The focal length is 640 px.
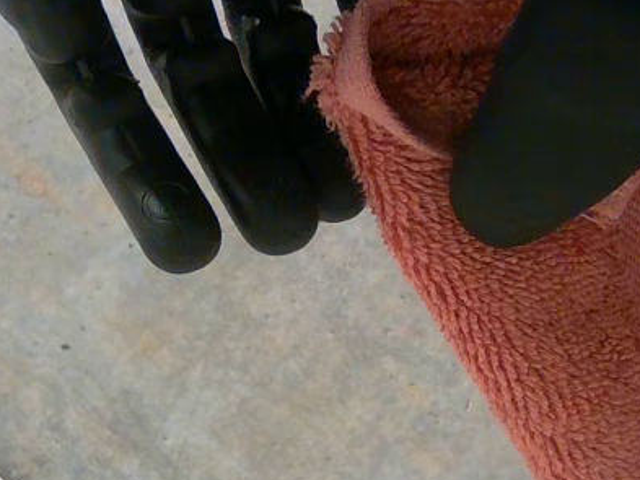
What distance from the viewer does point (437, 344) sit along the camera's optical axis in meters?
0.58

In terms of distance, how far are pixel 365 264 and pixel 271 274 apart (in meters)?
0.09

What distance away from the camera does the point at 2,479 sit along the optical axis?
0.58 m

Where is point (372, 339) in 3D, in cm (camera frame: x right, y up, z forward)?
(4.8, -9.1, 58.3)

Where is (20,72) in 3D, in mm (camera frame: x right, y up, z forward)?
(-281, 158, 617)

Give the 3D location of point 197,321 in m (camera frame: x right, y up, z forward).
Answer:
(-0.111, -0.075, 0.589)

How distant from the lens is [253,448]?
577 millimetres

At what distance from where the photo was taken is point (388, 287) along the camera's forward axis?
0.59 meters

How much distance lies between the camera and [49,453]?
1.910 feet

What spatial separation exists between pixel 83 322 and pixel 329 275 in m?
0.23

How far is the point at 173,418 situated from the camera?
58.1cm

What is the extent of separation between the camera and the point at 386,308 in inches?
23.02

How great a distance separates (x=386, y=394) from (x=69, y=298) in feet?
1.00

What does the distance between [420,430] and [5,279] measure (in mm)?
405

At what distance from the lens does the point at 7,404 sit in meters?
0.59

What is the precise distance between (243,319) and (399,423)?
0.17m

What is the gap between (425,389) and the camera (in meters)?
0.58

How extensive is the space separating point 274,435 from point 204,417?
0.07m
